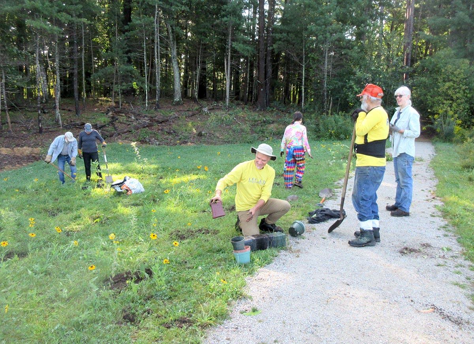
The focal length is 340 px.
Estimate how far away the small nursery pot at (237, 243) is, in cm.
407.4
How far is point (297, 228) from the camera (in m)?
5.000
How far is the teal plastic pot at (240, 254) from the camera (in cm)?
410.5
